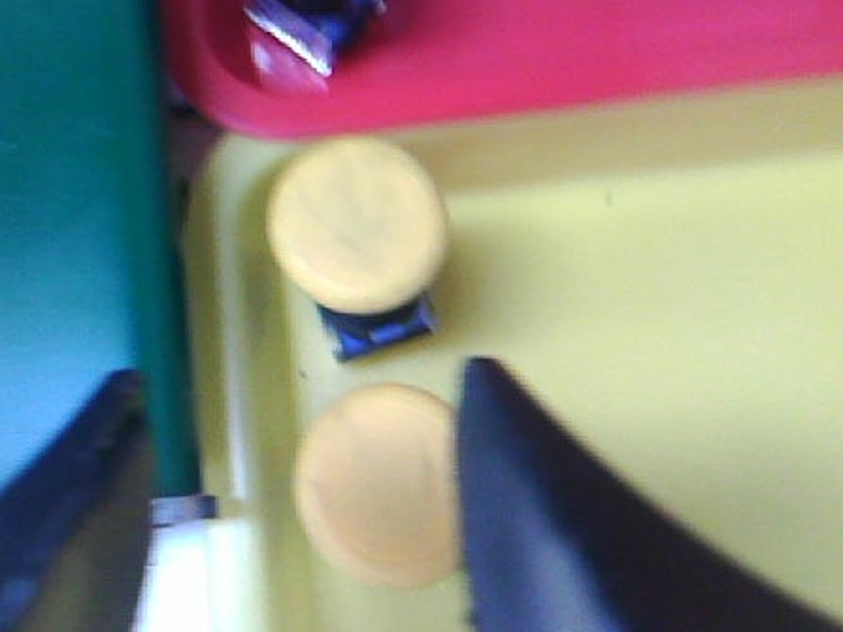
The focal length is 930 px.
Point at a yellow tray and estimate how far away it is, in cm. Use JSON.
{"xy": [681, 265], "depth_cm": 26.5}
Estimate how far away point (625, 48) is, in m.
0.28
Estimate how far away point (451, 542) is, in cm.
17.8
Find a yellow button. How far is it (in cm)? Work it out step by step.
Location: (359, 221)
Opposite edges: (294, 160), (423, 290)
Apparent size = sqrt((423 - 294)^2 + (290 - 160)^2) = 183 px
Real size ≈ 3.9 cm
Depth = focal length * real size / apparent size = 930 * 3.9 / 183 = 19.8 cm
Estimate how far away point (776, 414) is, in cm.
25.2
